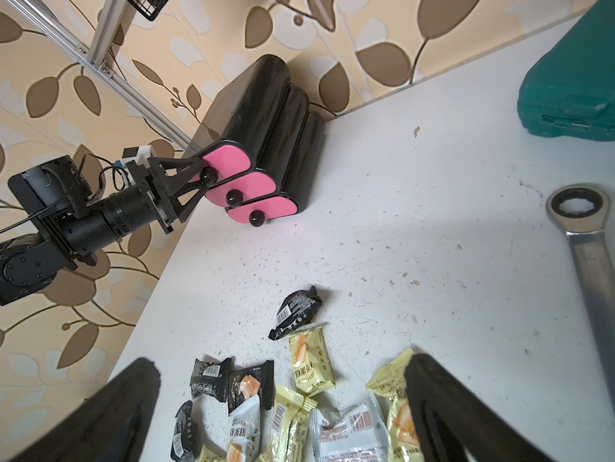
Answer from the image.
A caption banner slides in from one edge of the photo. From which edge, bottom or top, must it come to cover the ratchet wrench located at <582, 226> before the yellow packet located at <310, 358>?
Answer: top
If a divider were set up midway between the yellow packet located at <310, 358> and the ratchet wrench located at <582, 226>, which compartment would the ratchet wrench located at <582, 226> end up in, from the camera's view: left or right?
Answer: right
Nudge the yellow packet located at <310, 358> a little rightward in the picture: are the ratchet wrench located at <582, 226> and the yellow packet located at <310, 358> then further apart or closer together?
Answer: closer together
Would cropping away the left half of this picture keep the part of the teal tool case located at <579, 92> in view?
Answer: yes
